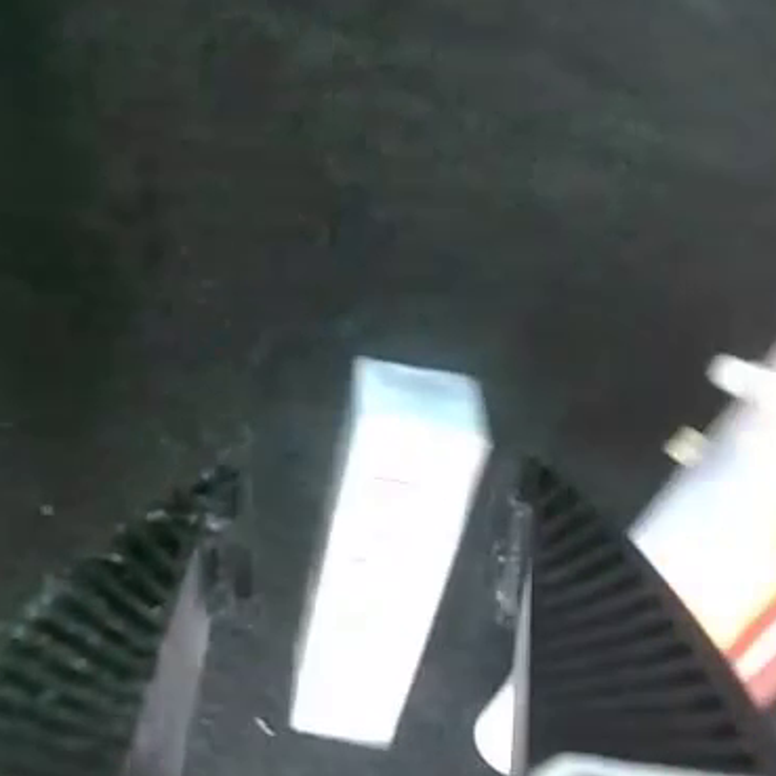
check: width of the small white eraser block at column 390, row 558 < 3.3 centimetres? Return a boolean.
true
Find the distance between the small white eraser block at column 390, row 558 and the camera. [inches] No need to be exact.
Maybe 5 inches.
